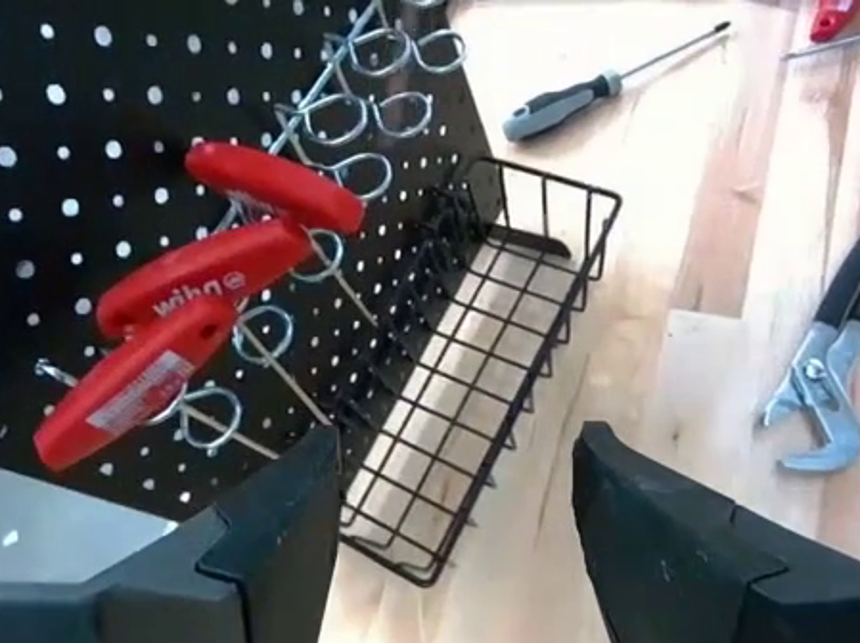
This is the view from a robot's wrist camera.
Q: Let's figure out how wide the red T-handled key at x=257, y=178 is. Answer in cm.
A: 2 centimetres
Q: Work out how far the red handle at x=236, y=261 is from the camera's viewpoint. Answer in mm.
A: 199 millimetres
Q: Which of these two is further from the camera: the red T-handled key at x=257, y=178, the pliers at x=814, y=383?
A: The pliers
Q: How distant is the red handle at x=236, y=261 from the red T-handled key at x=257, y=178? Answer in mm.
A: 29 millimetres
